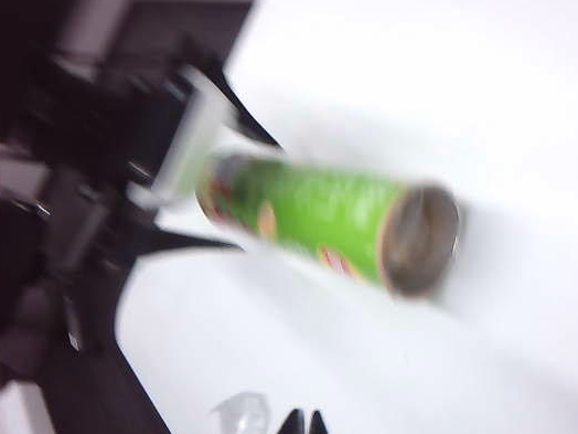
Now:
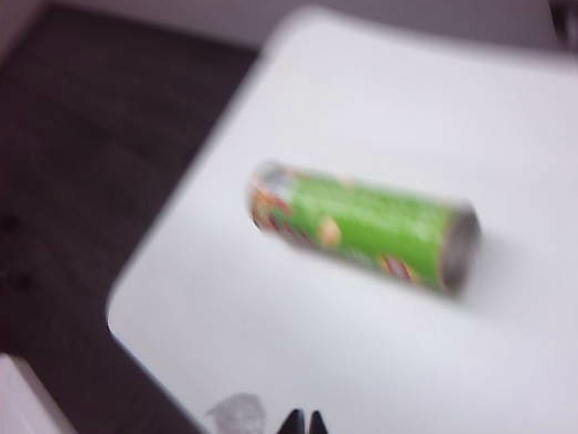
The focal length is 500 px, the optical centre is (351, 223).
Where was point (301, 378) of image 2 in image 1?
hidden
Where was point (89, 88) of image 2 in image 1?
hidden
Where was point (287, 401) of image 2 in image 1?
out of view
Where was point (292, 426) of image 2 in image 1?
on the gripper
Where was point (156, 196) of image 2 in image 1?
hidden
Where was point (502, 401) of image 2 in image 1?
out of view
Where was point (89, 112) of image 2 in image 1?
hidden
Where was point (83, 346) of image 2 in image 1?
hidden
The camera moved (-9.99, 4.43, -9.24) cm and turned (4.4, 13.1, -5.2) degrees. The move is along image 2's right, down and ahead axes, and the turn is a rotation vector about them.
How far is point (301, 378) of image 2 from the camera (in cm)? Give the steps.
Match in image 1: hidden, so can't triangulate
Depth by eye ≈ 41.4 cm
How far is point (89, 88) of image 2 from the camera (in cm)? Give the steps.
Match in image 1: hidden, so can't triangulate
Depth by eye ≈ 212.2 cm
